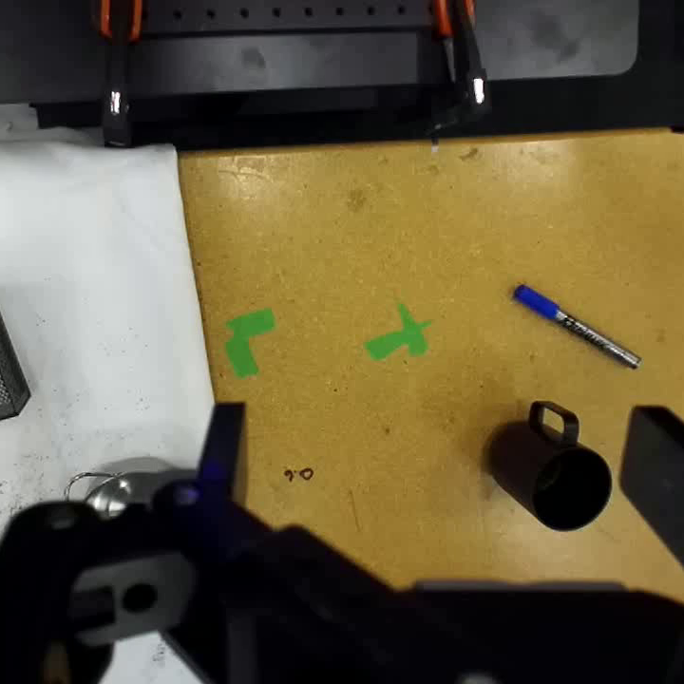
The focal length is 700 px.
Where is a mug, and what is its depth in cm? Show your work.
Position in the image: (524, 458)
Edges: (516, 422), (589, 523)
Apparent span = √((589 − 516)² + (523 − 422)²) = 125 px
Real span ≈ 11.8 cm
Distance from the camera = focal length × real span ÷ apparent span = 700 × 11.8 ÷ 125 = 66.1 cm
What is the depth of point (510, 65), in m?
0.594
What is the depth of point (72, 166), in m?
0.608
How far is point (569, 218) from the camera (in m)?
0.704
